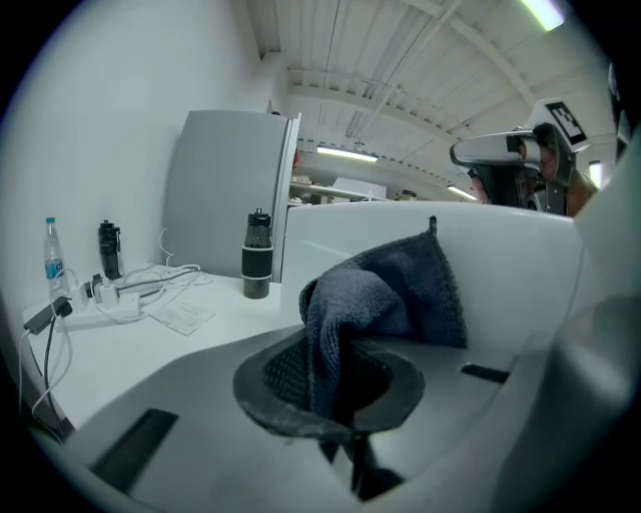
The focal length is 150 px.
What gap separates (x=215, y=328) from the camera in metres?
0.269

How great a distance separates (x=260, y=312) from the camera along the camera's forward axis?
37.0 cm

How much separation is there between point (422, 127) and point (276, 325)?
9.424 feet

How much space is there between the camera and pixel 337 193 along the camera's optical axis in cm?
324.8

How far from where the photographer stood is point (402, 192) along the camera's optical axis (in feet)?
10.954

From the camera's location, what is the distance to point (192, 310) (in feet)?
0.980

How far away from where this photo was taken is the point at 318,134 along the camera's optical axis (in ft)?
8.675

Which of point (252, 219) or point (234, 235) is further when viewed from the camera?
point (234, 235)

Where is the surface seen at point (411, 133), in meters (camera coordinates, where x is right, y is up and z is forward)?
(1.571, 2.029, 2.007)

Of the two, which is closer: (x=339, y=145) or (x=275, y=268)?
(x=275, y=268)

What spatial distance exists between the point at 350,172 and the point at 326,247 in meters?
3.833

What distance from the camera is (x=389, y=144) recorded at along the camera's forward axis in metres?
2.549

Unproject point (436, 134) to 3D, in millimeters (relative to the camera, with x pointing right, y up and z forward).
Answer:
(1785, 1791, 1649)

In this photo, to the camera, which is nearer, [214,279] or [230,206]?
[214,279]

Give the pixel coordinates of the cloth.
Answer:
(383,297)

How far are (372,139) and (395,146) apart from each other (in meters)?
0.513

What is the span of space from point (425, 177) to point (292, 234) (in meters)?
4.496

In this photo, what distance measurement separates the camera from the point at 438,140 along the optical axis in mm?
1738
